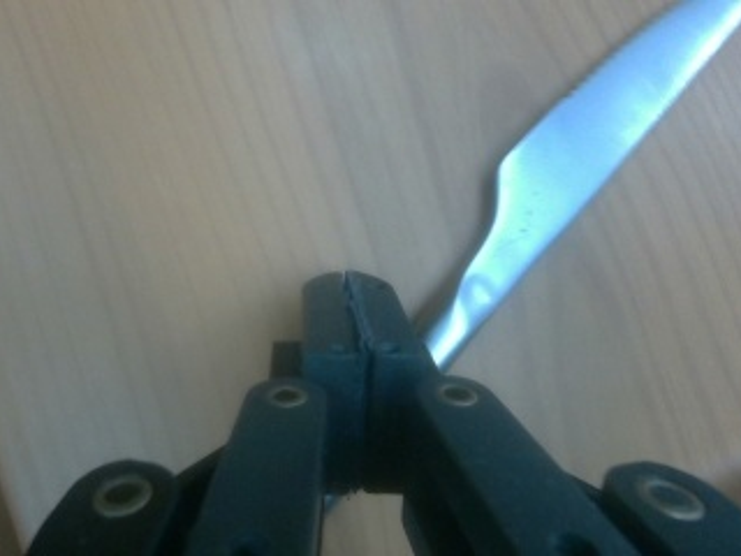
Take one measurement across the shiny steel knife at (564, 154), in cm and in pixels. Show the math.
True size: about 2.3 cm
Edge pixels: (533, 127), (601, 186)
Apparent size = sqrt((601 - 533)^2 + (186 - 127)^2) = 90 px
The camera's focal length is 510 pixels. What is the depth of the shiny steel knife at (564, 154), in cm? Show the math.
Depth = focal length * true size / apparent size = 510 * 2.3 / 90 = 13.0 cm
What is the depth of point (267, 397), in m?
0.069
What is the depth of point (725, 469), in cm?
12.5
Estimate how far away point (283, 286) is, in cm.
11.9
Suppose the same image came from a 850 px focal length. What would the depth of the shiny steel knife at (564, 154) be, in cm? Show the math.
Depth = focal length * true size / apparent size = 850 * 2.3 / 90 = 21.7 cm
